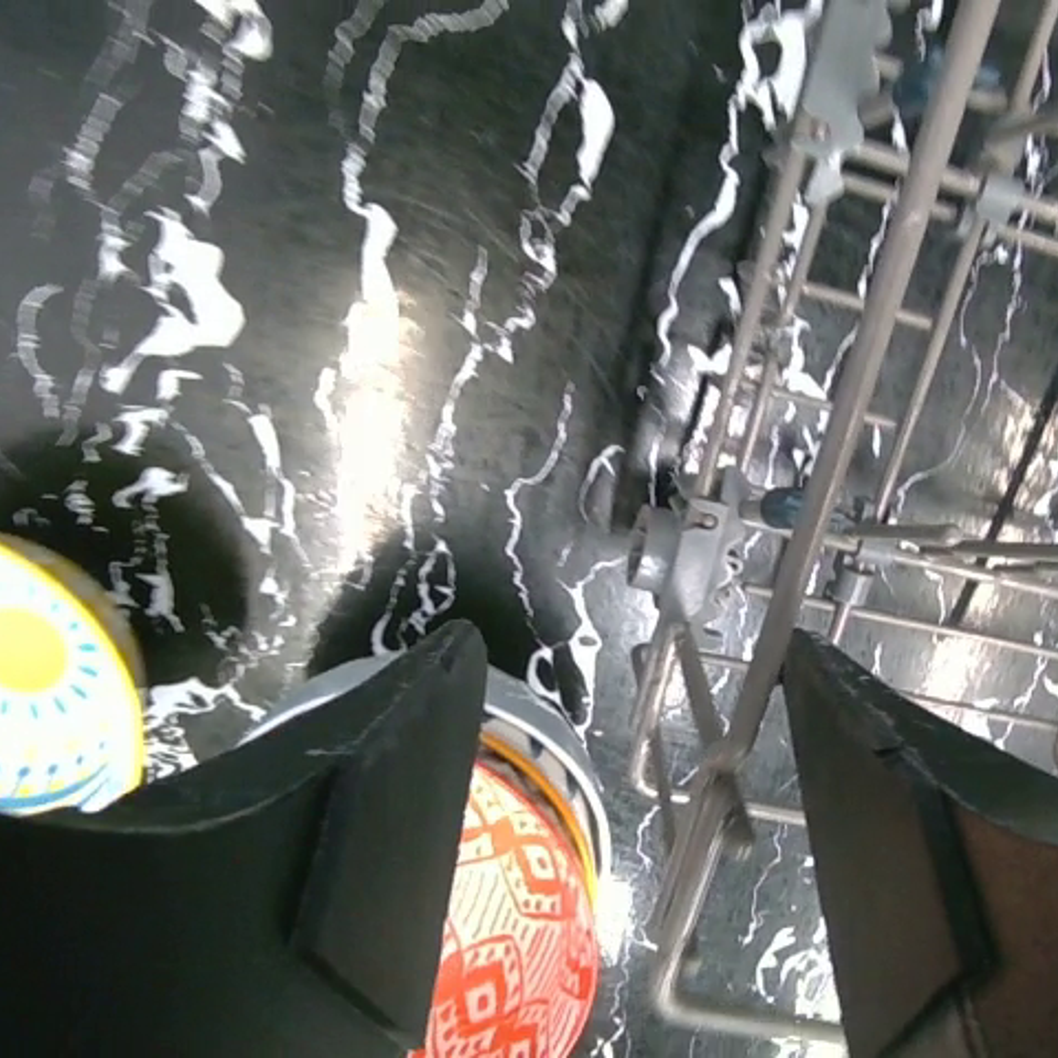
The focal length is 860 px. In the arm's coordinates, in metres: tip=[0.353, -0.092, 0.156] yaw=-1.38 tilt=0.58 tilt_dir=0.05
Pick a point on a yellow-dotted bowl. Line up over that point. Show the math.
Yellow-dotted bowl: pixel (40, 662)
Spot straight below the gripper: (602, 469)
Error right in the picture ≈ -0.186 m
Error up in the picture ≈ -0.063 m
Picture right, in the arm's axes = (cos(yaw), sin(yaw)) = (cos(-1.38), sin(-1.38)) = (0.190, -0.982)
Picture up, in the arm's axes = (-sin(yaw), cos(yaw)) = (0.982, 0.190)
Move = error right × picture right + error up × picture up = -0.186 × (0.190, -0.982) + (-0.063) × (0.982, 0.190) = (-0.097, 0.171) m
Goal = tip + move = (0.353, -0.092) + (-0.097, 0.171) = (0.256, 0.079) m
Length of the move = √((-0.097)² + 0.171²) = 0.197 m
Lined up before moving (within 0.02 m)? 0.197 ≥ 0.02, so no
